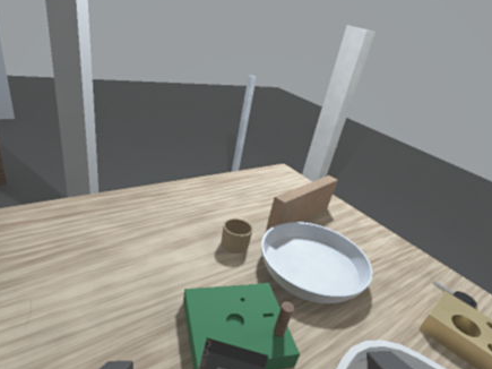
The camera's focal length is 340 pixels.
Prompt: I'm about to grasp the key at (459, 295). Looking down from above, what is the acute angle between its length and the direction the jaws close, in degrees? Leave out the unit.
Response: 26

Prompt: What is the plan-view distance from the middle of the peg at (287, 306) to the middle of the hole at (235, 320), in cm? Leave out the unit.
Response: 4.0

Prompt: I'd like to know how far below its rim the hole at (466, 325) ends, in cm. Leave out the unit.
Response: 1.6

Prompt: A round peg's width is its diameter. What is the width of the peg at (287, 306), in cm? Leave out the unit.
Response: 1.1

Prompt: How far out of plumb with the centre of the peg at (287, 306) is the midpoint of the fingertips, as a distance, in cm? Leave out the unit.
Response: 13.4

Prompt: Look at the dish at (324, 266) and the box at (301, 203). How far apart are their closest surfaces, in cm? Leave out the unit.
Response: 0.5

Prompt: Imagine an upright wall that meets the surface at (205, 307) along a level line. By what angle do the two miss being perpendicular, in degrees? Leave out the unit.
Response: 0

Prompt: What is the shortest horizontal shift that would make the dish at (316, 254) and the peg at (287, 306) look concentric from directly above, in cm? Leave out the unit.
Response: 12.9

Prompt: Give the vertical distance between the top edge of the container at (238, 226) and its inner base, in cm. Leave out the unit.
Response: 2.3

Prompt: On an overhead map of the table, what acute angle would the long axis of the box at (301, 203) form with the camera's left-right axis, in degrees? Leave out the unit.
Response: 47

